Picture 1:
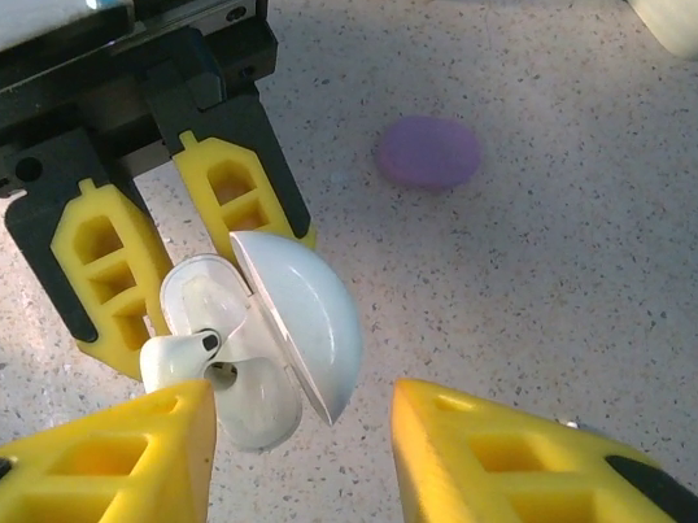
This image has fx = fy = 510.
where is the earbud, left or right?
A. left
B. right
A
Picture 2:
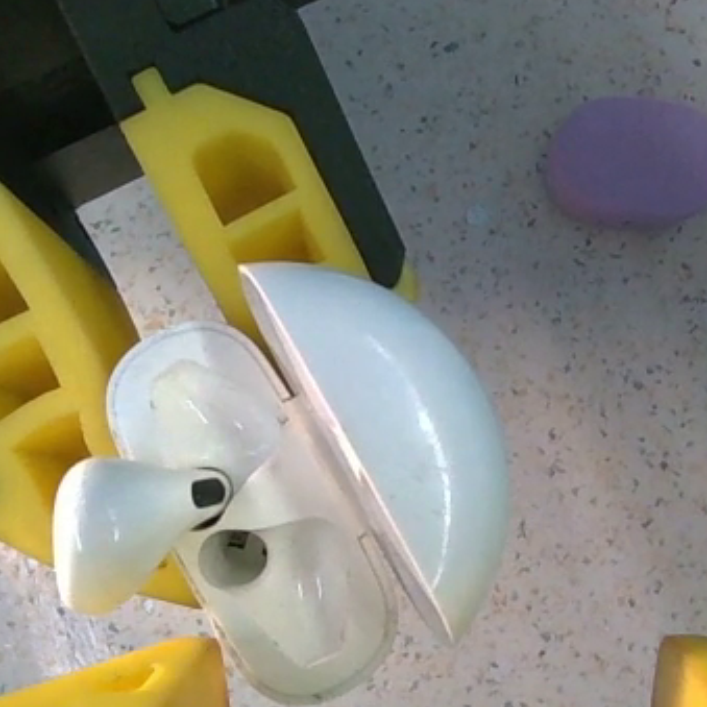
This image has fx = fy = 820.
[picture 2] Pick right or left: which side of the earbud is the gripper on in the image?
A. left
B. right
B
